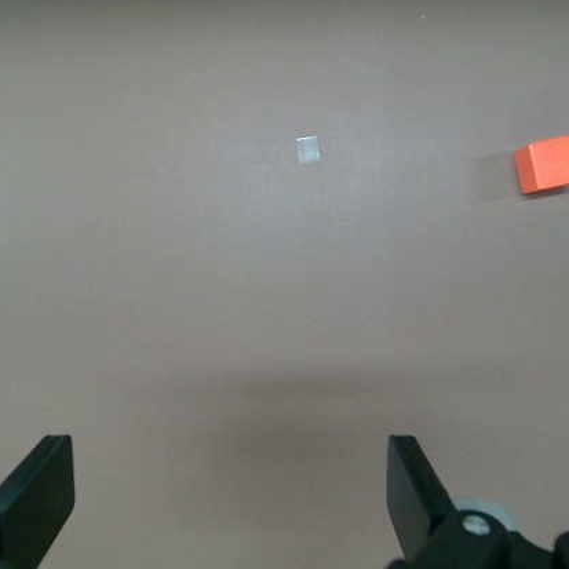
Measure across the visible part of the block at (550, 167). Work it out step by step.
Real span ≈ 5.1 cm
Opposite edges: (544, 139), (555, 187)
Span in pixels = √((555 - 544)² + (187 - 139)²) = 49 px
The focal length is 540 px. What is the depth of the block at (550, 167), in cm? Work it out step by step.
Distance = focal length × real span / span in pixels = 540 × 5.1 / 49 = 56.2 cm
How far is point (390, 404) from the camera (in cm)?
60.1
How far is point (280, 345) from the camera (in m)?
0.62
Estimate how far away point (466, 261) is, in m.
0.59
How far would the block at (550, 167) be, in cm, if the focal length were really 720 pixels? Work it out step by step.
Distance = focal length × real span / span in pixels = 720 × 5.1 / 49 = 74.9 cm
